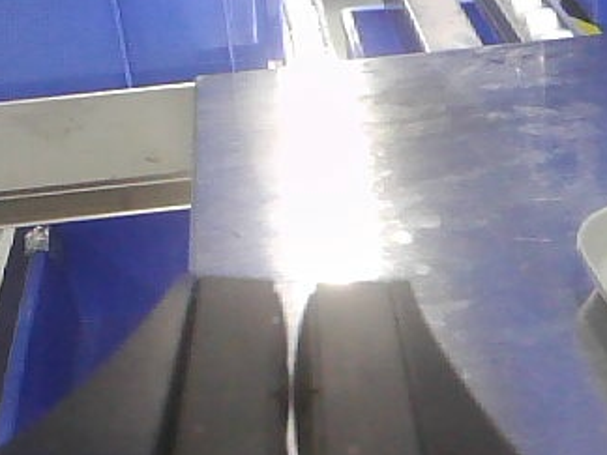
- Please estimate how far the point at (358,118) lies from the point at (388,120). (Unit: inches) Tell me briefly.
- Roughly 0.6 inches.
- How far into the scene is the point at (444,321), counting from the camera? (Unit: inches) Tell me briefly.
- About 13.8 inches from the camera.
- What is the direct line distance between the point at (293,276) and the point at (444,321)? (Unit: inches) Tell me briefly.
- They're about 2.6 inches apart.
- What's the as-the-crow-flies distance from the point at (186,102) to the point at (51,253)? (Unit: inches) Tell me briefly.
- Close to 22.3 inches.
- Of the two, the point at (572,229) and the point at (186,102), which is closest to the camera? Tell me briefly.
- The point at (572,229) sits closer.
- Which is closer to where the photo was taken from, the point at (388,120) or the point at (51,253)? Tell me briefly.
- The closer one is the point at (388,120).
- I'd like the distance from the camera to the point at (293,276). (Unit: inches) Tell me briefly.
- Roughly 15.0 inches from the viewpoint.
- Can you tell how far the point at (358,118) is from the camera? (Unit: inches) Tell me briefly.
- About 19.5 inches.
